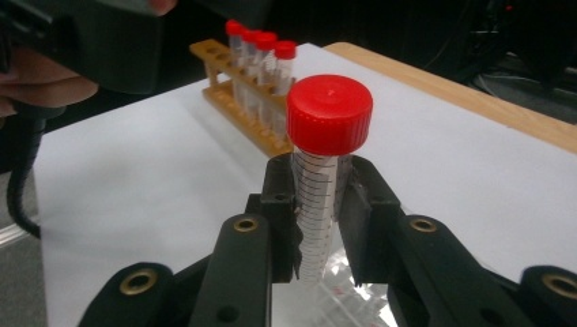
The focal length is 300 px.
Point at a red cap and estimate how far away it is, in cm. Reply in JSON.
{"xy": [330, 100], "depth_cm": 6.0}
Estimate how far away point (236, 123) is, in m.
0.399
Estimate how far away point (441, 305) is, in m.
0.045
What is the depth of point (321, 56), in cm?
55.8
